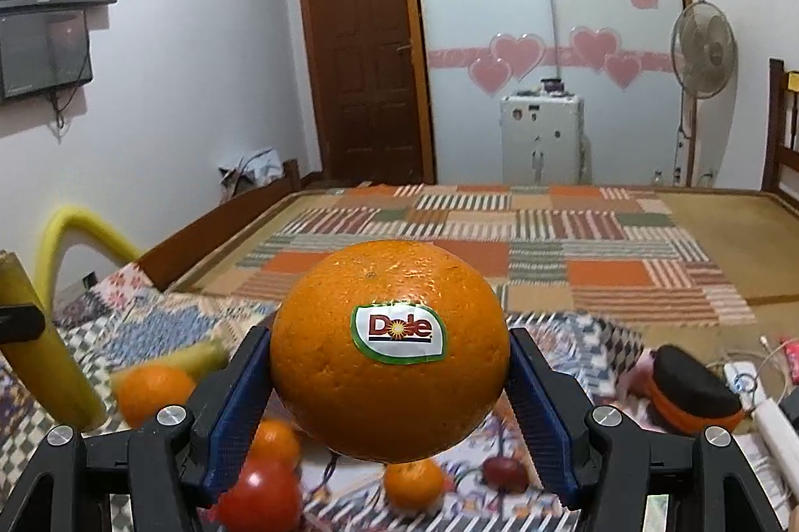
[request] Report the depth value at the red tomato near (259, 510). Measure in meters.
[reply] 0.159
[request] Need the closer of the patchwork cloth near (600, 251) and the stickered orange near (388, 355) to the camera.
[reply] stickered orange
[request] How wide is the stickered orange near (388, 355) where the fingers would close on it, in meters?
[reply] 0.059
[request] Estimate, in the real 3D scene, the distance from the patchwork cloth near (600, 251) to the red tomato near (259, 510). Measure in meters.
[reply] 0.881
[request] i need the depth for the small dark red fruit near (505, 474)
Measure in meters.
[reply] 0.194
